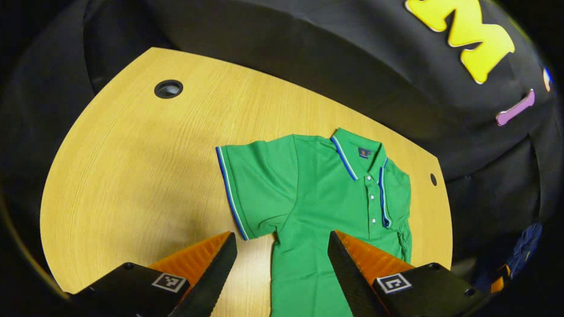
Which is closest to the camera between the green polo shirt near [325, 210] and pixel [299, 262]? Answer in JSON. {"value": "pixel [299, 262]"}
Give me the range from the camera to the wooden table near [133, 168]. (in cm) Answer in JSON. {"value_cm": 20.3}
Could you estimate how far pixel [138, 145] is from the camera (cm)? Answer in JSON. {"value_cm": 22.0}
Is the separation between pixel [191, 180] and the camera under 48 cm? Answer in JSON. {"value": true}
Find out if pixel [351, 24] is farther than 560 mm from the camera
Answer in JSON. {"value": false}
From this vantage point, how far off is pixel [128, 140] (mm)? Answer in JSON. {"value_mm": 215}
